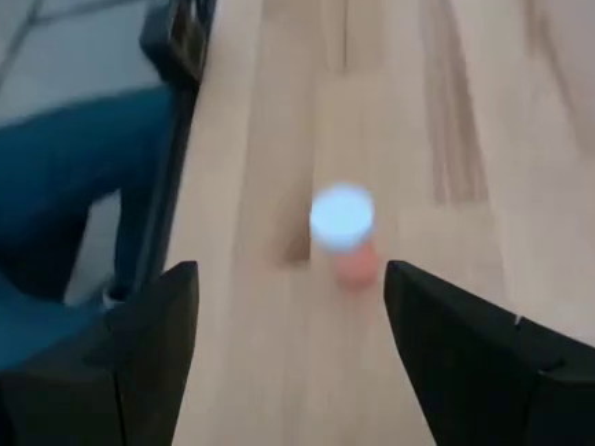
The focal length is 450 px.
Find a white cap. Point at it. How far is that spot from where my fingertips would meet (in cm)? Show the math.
Where the fingertips would meet: pixel (291, 277), depth ≈ 10.9 cm
White cap: pixel (342, 212), depth ≈ 18.3 cm
Ahead = object depth - fingertip depth = 18.3 - 10.9 = 7.4 cm
Right of the fingertips ≈ 2.8 cm
Down from the fingertips ≈ -1.4 cm
Total distance = √(ahead² + right² + down²) = √(7.4² + 2.8² + (-1.4)²) = 8.0 cm
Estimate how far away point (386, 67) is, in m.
0.287
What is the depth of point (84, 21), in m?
2.133
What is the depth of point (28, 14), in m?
2.368
